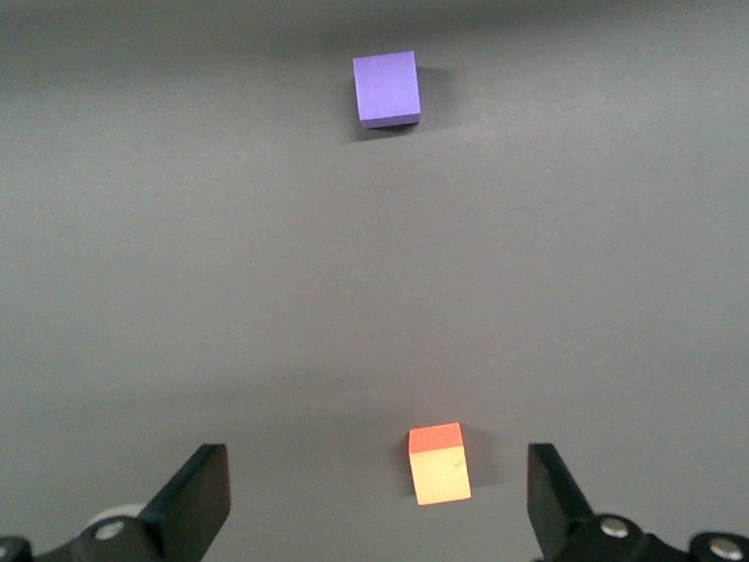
### Compared to 4 centimetres, is the orange block at pixel <439, 465> wider? Answer yes or no.
yes

### So how far away from us is the orange block at pixel <439, 465> in this picture?
57.0 centimetres

### What's the depth to the purple block at pixel <385, 89>?
51.2 centimetres

